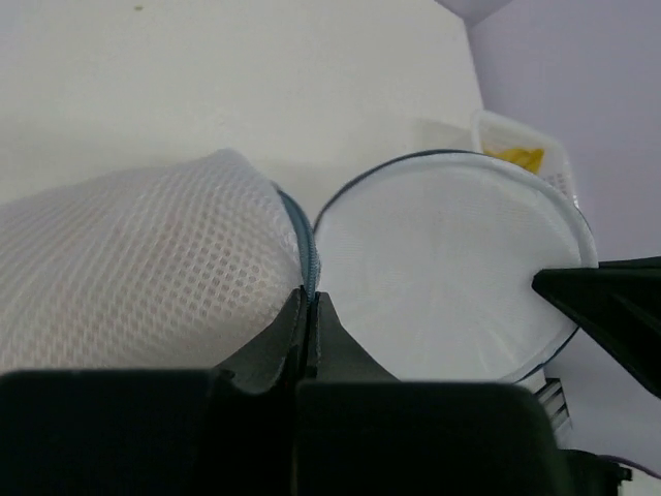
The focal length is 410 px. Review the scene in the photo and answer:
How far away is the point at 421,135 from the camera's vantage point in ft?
1.92

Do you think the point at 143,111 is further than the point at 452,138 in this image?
No

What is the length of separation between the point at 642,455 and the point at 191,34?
2.890 feet

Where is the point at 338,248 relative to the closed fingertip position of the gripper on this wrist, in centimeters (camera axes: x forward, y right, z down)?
(5.7, 1.1, -1.9)

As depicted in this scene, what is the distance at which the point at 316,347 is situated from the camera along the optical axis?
0.09 meters

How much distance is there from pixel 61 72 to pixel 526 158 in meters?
0.62

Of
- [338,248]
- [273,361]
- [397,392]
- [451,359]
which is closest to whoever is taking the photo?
[397,392]

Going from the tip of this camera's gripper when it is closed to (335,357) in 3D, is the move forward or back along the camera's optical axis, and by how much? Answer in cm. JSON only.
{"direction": "back", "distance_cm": 6.3}

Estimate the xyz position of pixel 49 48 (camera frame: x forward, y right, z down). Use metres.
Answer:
(0.275, -0.193, -0.139)

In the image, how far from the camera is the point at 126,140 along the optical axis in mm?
299

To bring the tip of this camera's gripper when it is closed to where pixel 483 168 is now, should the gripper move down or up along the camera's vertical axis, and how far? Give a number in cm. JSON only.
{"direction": "up", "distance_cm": 5.7}

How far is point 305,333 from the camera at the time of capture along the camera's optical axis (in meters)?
0.10

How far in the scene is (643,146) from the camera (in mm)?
626

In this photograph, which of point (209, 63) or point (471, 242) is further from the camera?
point (209, 63)

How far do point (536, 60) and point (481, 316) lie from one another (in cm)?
69.7

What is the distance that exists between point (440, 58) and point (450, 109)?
0.09m

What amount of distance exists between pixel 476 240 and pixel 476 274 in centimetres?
2.0

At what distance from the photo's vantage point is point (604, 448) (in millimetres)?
697

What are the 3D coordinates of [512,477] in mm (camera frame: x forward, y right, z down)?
(29, 13, 16)

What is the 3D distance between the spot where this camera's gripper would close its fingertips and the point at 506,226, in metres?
0.12

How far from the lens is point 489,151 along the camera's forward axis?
589 mm

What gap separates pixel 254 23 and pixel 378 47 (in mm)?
211

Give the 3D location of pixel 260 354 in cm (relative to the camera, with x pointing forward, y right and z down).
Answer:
(8.7, -1.5, 2.2)

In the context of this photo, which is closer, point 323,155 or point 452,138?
point 323,155

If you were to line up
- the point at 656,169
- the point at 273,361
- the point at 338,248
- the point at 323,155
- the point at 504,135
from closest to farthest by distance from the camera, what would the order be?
the point at 273,361 < the point at 338,248 < the point at 323,155 < the point at 504,135 < the point at 656,169

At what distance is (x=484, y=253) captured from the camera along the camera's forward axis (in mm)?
216

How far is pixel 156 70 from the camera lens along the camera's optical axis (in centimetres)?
32.6
